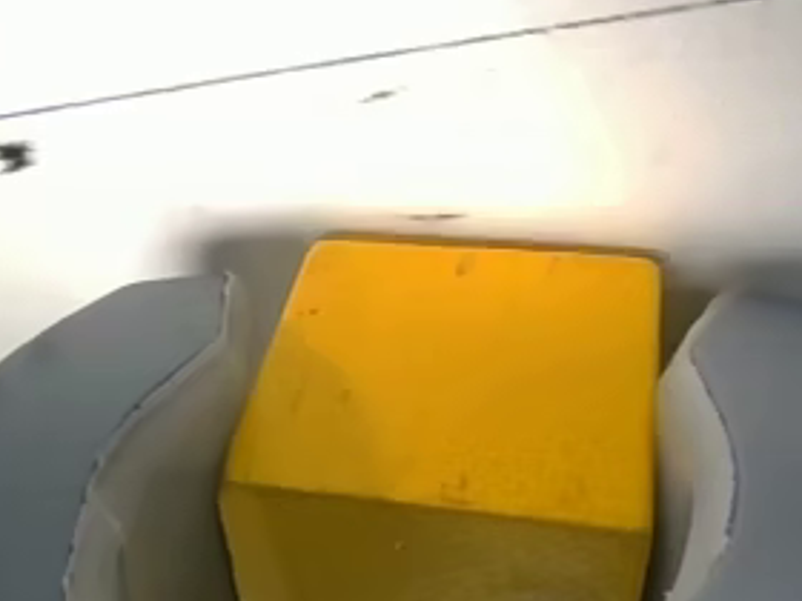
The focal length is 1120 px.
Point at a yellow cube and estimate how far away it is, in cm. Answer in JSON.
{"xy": [445, 473], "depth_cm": 10.8}
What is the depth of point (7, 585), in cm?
8.2
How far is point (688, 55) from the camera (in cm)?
11.0
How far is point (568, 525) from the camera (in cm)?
10.3
